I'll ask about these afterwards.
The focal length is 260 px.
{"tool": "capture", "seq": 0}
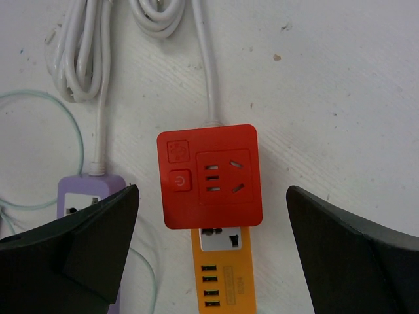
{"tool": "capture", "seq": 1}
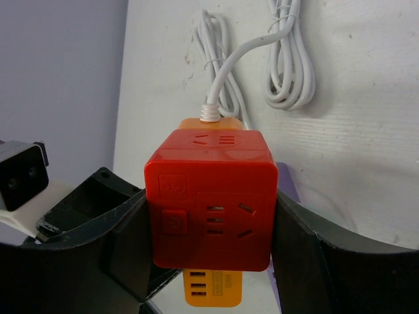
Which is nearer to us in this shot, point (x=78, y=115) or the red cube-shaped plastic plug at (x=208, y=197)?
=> The red cube-shaped plastic plug at (x=208, y=197).
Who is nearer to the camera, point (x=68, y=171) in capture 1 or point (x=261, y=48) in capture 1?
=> Point (x=261, y=48) in capture 1.
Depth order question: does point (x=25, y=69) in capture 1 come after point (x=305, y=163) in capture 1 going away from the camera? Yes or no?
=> Yes.
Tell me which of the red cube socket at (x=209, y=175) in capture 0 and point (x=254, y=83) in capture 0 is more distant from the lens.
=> Point (x=254, y=83) in capture 0.
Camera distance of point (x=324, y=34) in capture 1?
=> 26.1 centimeters.
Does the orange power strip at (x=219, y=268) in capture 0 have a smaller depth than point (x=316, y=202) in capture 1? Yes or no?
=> Yes.
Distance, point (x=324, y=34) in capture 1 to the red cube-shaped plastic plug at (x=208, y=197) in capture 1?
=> 23.7 centimeters.
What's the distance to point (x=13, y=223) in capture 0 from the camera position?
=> 26.4 centimeters.
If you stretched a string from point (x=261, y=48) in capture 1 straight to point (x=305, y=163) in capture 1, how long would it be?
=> 15.6 centimeters.
